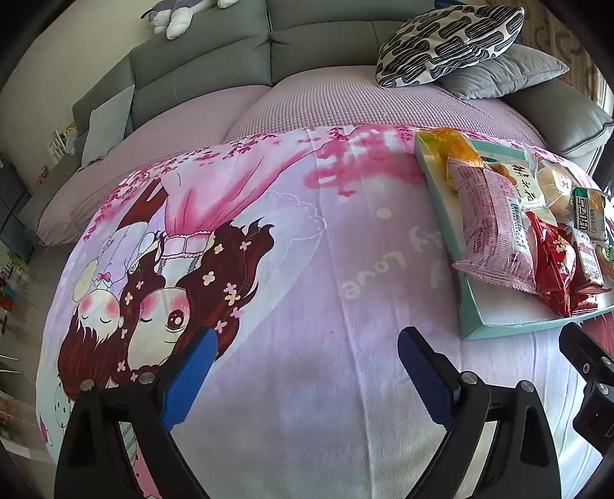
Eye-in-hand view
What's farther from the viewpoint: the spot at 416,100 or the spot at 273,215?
the spot at 416,100
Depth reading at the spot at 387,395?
12.2cm
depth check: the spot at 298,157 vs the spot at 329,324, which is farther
the spot at 298,157
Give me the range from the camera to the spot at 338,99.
36.7cm
